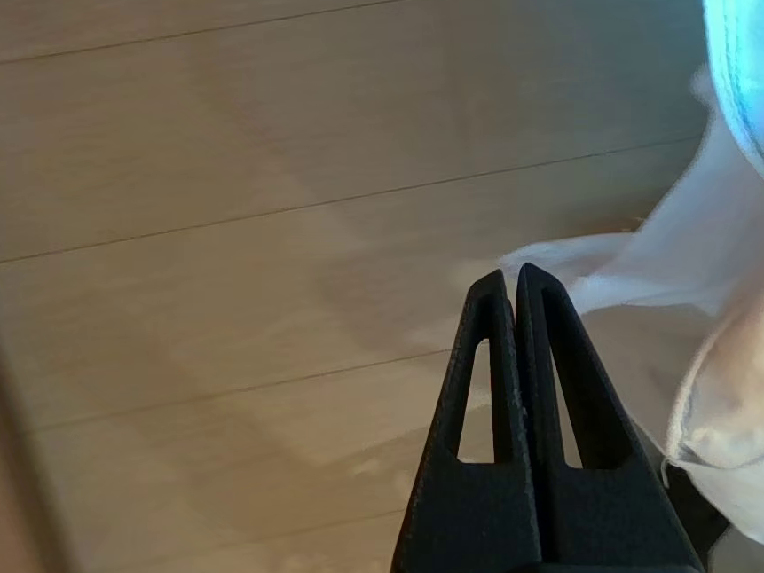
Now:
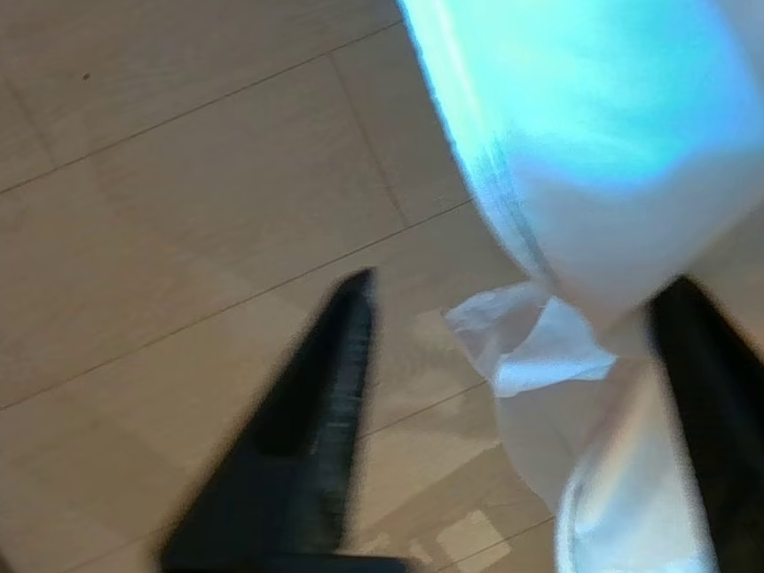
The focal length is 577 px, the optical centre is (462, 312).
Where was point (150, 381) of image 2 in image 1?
[196, 261]
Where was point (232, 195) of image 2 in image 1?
[316, 105]
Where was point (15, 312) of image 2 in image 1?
[87, 164]
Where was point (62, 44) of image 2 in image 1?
out of view
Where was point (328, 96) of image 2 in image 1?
[427, 34]
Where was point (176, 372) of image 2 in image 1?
[222, 259]
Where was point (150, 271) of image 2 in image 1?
[222, 157]
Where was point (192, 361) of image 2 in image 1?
[240, 252]
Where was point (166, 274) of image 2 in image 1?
[236, 163]
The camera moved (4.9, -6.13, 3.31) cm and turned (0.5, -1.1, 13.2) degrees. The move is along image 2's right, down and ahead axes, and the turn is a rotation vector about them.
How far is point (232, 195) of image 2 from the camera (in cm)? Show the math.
Same point in image 1: (316, 105)
Lens distortion: small
Without the rotation = (316, 105) rotated by (-0.5, 1.1, -13.2) degrees = (286, 149)
Disparity in x = 286 − 232 = 54 px
Pixels from centre = 286 − 462 = -176 px
Depth = (focal length × move right − pixels from centre × move ahead) ÷ disparity = (577 × 4.9 − (-176) × 3.31) ÷ 54 = (2827.3 − (-582.56)) ÷ 54 = 3409.86 ÷ 54 = 63.1 cm
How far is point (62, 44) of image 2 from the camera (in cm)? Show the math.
Same point in image 1: out of view, so can't triangulate
Depth ≈ 58.6 cm
